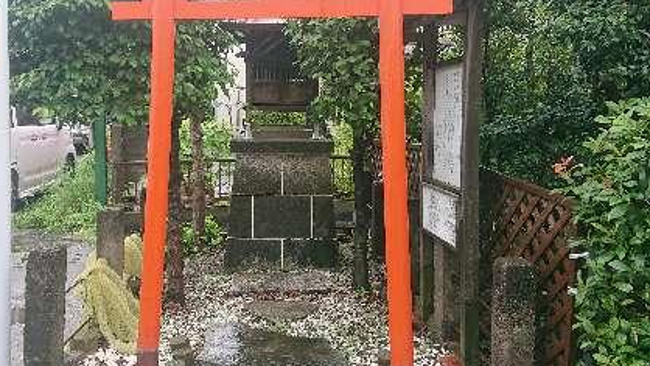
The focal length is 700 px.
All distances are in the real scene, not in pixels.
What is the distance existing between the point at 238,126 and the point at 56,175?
4.46 meters

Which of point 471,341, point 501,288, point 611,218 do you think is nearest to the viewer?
point 611,218

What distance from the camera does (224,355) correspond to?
634cm

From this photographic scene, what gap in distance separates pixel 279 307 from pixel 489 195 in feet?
8.92

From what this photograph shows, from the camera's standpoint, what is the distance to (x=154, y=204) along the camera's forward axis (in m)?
5.31

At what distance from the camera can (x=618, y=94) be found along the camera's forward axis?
262 inches

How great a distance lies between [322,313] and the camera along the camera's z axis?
24.9ft

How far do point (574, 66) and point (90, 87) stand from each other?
4819mm

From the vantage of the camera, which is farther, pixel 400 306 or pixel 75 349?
pixel 75 349

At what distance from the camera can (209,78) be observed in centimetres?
713

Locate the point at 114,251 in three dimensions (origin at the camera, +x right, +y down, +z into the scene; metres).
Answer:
(-2.17, 0.70, 7.09)

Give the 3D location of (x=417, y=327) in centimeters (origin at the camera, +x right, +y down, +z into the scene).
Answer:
(92, 144, 713)

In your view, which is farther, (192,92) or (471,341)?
(192,92)

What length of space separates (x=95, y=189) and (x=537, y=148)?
28.0 feet

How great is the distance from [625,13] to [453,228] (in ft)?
7.36

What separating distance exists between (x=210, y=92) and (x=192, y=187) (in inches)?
175

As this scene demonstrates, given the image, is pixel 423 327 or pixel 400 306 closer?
pixel 400 306

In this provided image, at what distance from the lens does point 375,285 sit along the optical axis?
28.0 ft

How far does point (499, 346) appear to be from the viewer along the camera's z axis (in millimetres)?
4819

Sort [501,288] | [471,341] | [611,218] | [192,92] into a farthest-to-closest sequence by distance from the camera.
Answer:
[192,92] > [471,341] > [501,288] > [611,218]

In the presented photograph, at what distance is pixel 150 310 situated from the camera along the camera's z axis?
5332 mm

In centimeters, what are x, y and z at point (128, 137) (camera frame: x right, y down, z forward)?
(-376, -86, 1309)

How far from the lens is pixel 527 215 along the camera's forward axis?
18.6 feet
